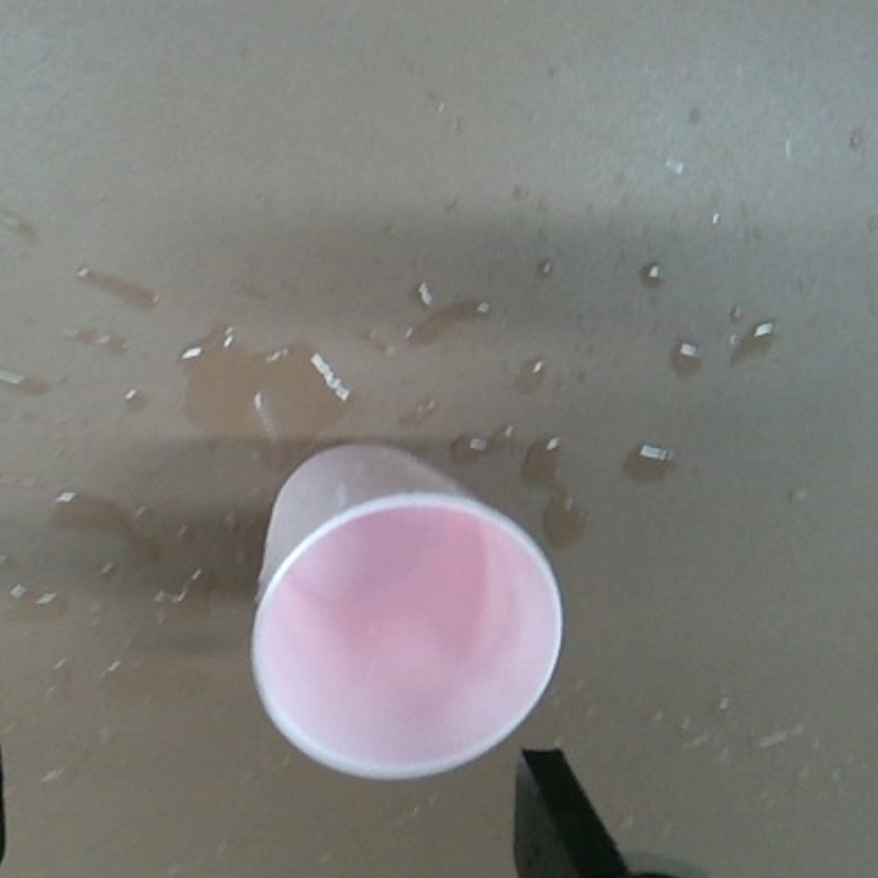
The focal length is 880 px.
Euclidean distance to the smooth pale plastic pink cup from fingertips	13.5 cm.
